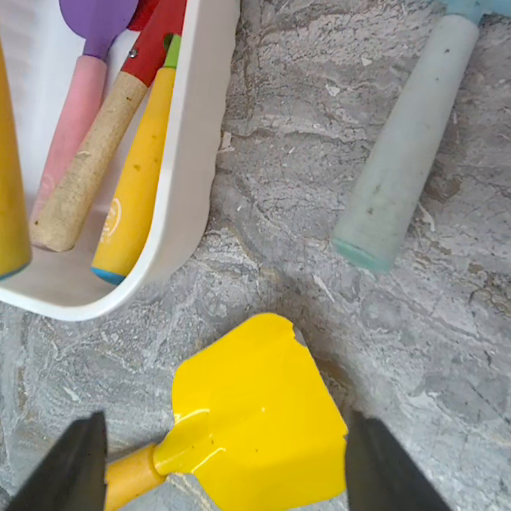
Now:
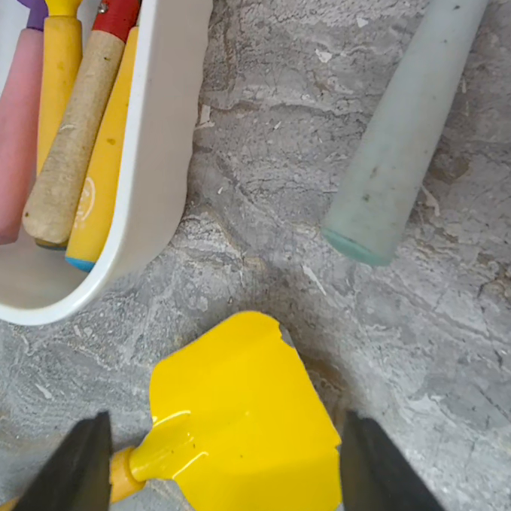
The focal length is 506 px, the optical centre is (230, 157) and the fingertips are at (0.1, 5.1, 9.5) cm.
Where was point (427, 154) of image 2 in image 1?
[423, 175]
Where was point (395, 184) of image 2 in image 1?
[395, 199]
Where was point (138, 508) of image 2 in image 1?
[158, 503]
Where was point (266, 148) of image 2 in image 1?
[281, 170]
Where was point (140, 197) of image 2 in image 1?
[175, 209]
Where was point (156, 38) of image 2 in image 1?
[192, 69]
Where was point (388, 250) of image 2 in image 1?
[390, 257]
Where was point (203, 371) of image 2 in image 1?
[221, 370]
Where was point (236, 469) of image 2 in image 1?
[251, 462]
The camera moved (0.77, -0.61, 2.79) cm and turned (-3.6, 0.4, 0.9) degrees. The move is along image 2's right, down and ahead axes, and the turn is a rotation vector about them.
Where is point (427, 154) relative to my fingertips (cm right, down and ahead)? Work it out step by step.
In image 1: (423, 175)
Lens distortion: small, but non-square pixels can throw off triangulation
Depth by eye ≈ 16.9 cm
Right of the camera = (x - centre x) · depth / focal length = (427 - 230) · 16.9 / 506 = 6.6 cm
Down from the camera = (y - centre y) · depth / focal length = (154 - 157) · 16.9 / 506 = -0.1 cm
From the fingertips = (right, down, depth) - fingertips = (6.6, -0.1, 16.9) - (0.1, 5.1, 9.5) = (6.5, -5.2, 7.4) cm
Is that point where the fingertips would close? no
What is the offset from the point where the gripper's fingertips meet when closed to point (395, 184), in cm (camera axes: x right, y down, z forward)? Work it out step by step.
In image 1: (395, 199)
Lens distortion: small
With the camera's turn undone = (395, 199) rotated by (3.6, -0.4, -0.9) degrees = (391, 165)
Shift in y = 165 - 184 = -19 px
Pixels from centre = 165 - 157 = 8 px
Depth = (focal length · move down - pixels from centre · move ahead) / shift = (506 · (-0.61) - 8 · 2.79) / (-19) = (-308.66 - 22.32) / (-19) = -330.98 / (-19) = 17.4 cm
Right of the camera = (x - centre x) · depth / focal length = (395 - 230) · 17.4 / 506 = 5.7 cm
Down from the camera = (y - centre y) · depth / focal length = (184 - 157) · 17.4 / 506 = 0.9 cm
From the fingertips = (right, down, depth) - fingertips = (5.7, 0.9, 17.4) - (0.1, 5.1, 9.5) = (5.6, -4.2, 7.9) cm
Is that point where the fingertips would close? no
